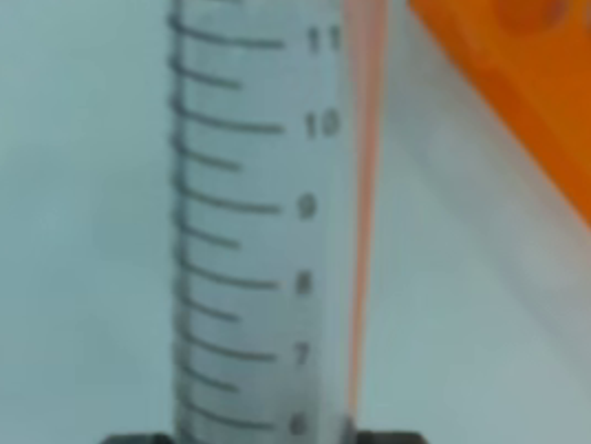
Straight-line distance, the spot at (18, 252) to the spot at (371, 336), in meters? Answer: 0.100 meters
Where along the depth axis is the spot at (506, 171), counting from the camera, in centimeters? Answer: 32.3 centimeters
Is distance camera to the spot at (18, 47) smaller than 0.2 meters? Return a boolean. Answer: False
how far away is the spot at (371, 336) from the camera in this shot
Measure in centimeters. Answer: 32.0 centimeters
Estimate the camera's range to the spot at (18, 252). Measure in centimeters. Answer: 35.6 centimeters
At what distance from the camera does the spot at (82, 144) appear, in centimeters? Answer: 36.0 centimeters
